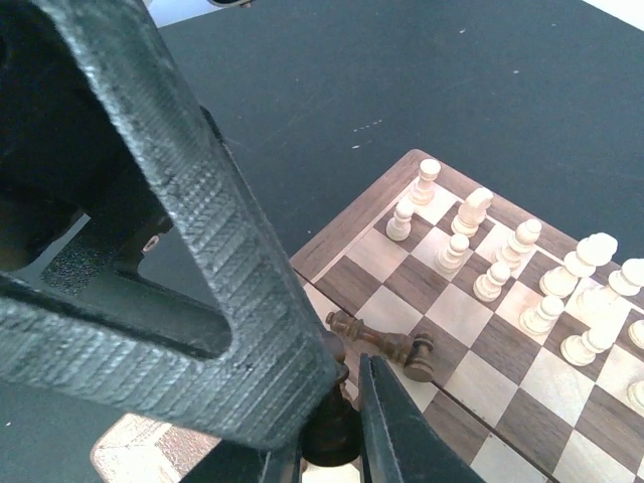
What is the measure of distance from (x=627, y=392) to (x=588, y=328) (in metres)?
0.037

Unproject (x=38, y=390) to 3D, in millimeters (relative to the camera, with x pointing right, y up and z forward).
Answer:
(-164, -87, 229)

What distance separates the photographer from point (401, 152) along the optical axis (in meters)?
0.338

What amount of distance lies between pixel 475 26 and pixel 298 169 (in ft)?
0.993

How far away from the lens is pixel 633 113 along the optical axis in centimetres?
37.1

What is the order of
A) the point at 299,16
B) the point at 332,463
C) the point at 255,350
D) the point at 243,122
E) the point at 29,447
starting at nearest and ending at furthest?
the point at 255,350 → the point at 332,463 → the point at 29,447 → the point at 243,122 → the point at 299,16

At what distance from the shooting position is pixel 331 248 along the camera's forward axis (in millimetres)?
256

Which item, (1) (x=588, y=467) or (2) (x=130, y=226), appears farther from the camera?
(1) (x=588, y=467)

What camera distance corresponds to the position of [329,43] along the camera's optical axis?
429 millimetres

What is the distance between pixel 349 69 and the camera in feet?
1.323

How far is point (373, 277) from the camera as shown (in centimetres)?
24.4

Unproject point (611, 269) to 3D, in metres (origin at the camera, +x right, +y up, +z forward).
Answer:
(0.188, -0.017, 0.250)

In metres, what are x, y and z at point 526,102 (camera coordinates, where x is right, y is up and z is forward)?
(0.202, 0.136, 0.378)

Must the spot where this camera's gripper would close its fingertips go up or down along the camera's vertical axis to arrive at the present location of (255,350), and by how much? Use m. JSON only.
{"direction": "up", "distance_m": 0.017}

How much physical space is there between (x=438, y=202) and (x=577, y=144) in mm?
172

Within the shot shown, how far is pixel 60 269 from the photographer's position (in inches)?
3.98

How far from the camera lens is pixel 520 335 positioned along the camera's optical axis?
0.738ft

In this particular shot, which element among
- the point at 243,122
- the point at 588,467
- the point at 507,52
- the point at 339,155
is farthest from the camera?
the point at 507,52

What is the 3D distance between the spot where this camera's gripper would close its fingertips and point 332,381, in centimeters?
3.5

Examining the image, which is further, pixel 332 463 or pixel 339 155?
pixel 339 155

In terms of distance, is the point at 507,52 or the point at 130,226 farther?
the point at 507,52

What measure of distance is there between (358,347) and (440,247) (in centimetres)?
8.8

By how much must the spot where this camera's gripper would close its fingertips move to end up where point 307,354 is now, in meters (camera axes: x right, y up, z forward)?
(-0.004, 0.016, -0.035)

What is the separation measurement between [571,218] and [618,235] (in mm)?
34

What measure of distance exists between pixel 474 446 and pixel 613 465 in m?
0.066

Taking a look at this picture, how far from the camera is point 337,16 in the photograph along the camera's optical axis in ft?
1.513

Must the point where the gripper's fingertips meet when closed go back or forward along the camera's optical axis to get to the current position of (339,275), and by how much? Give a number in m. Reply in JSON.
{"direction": "forward", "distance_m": 0.149}
